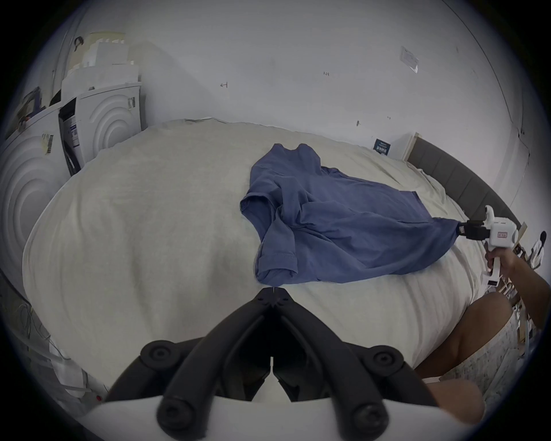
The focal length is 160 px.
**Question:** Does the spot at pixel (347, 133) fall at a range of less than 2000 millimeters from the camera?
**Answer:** Yep

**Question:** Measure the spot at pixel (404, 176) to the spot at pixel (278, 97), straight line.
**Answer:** 911 millimeters

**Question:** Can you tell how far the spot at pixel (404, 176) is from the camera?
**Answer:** 707 millimeters

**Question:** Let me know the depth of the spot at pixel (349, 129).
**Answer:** 1020 millimeters

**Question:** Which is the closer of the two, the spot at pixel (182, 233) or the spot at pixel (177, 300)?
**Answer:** The spot at pixel (177, 300)

